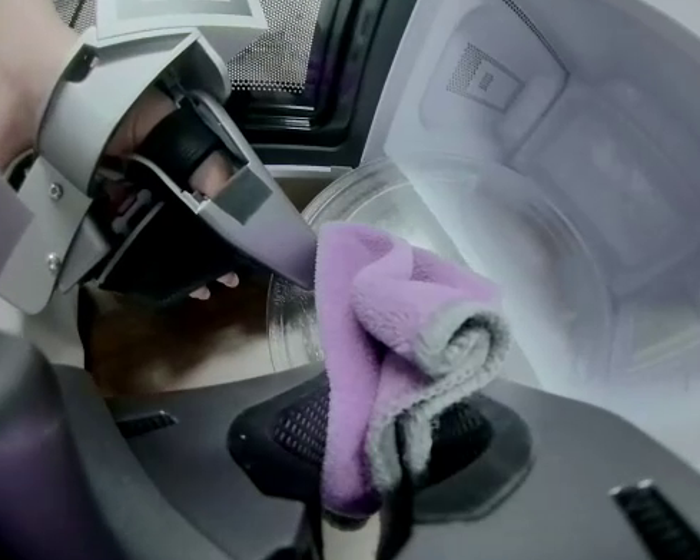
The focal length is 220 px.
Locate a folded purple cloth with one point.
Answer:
(388, 322)

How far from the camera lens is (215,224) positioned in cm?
7.5

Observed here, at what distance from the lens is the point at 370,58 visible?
0.367 feet

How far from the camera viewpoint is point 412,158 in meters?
0.18

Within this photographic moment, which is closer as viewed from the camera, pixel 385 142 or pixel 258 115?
pixel 258 115

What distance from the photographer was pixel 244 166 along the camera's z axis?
0.07m

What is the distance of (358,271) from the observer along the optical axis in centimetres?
9.8

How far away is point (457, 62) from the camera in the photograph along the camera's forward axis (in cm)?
13.2

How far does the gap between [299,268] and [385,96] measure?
157mm

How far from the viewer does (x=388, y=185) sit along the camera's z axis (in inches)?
6.33

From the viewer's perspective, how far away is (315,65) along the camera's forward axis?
0.12m

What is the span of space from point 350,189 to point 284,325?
108 mm

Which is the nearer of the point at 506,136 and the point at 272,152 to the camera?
the point at 272,152

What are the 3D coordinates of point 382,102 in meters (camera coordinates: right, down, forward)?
(0.023, -0.150, 0.147)

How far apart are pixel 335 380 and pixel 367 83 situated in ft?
0.65

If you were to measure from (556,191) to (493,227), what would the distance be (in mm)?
204

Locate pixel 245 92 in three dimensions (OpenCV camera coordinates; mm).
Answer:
(-89, -142, 130)

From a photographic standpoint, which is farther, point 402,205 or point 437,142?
point 437,142
